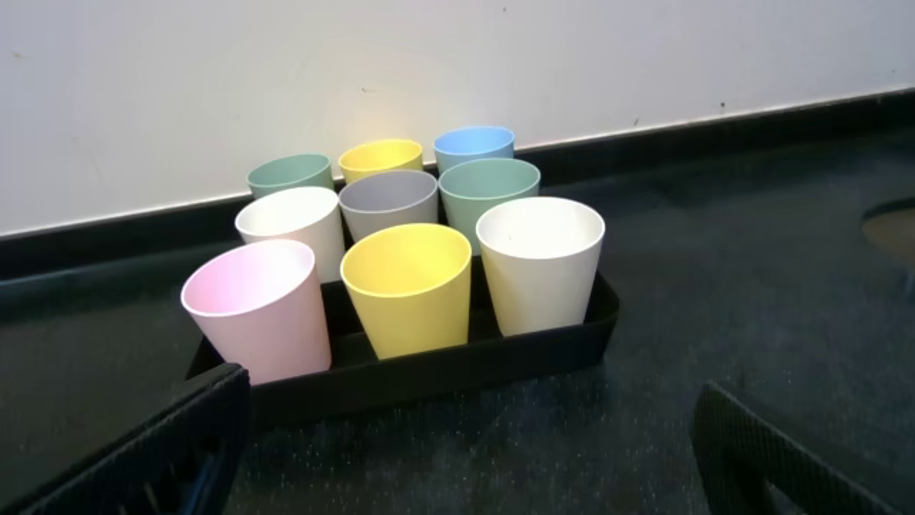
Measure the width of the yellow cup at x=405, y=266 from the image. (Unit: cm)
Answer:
Best guess: 6.9 centimetres.
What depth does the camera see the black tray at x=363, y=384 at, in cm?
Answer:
About 27.7 centimetres.
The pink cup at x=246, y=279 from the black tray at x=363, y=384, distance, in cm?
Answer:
11.2 centimetres or so.
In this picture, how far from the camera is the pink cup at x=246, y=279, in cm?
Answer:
I'd estimate 31.4 centimetres.
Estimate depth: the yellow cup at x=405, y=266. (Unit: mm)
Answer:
Looks like 319 millimetres.
